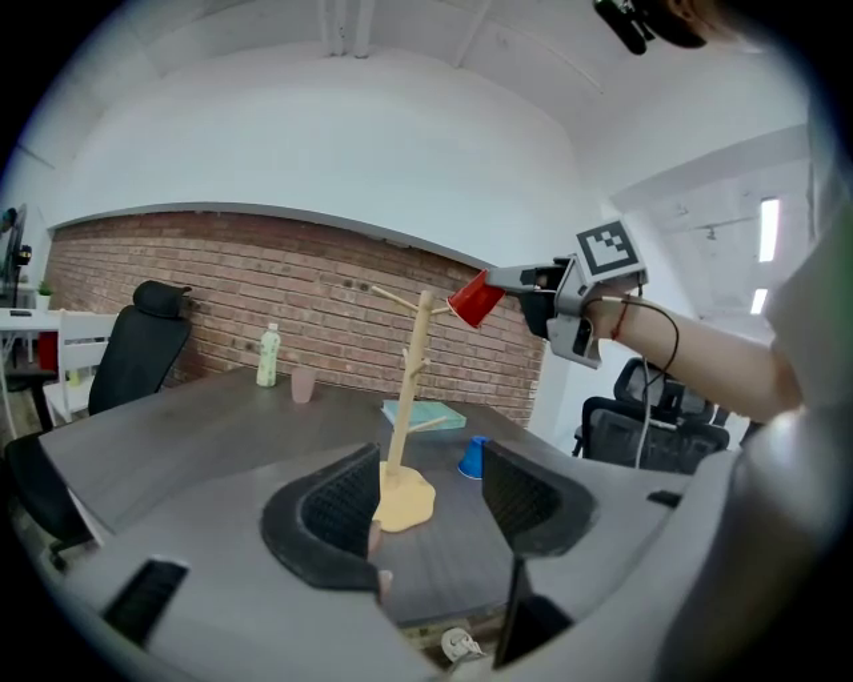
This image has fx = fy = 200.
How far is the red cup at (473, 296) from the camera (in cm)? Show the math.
Physical span ≈ 5.0 cm
Endpoints: (465, 286), (487, 313)
Span in the image = √((487 − 465)² + (313 − 286)²) = 35 px
Depth = focal length × physical span ÷ span in the image = 200 × 5.0 ÷ 35 = 28.6 cm
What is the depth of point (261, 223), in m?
0.695
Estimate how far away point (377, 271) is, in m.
0.854
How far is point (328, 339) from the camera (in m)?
0.812
